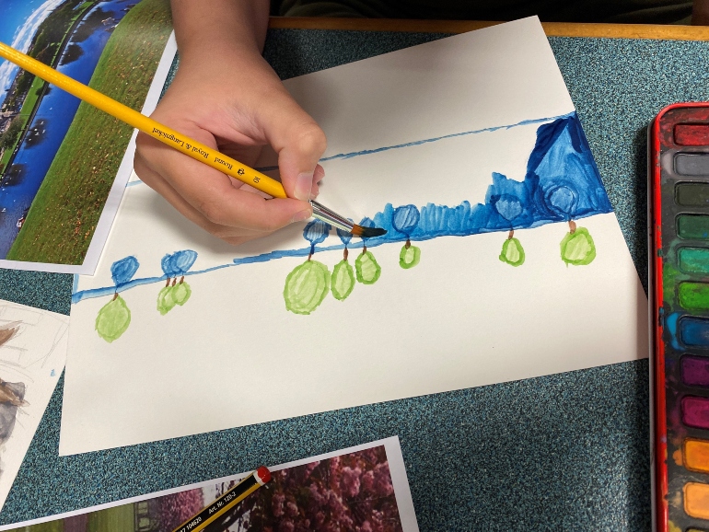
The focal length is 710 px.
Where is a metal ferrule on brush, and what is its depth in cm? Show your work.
Location: (331, 217)
Edges: (310, 205), (352, 228)
Apparent size = sqrt((352 - 310)^2 + (228 - 205)^2) = 48 px
Real size ≈ 2.5 cm
Depth = focal length * real size / apparent size = 710 * 2.5 / 48 = 37.0 cm
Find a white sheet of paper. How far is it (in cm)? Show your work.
Location: (387, 313)
Edges: (64, 396), (594, 170)
Apparent size = sqrt((594 - 64)^2 + (396 - 170)^2) = 576 px
Real size ≈ 30.0 cm
Depth = focal length * real size / apparent size = 710 * 30.0 / 576 = 37.0 cm
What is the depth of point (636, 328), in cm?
33.5
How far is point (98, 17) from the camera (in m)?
0.483
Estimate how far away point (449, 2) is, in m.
0.455
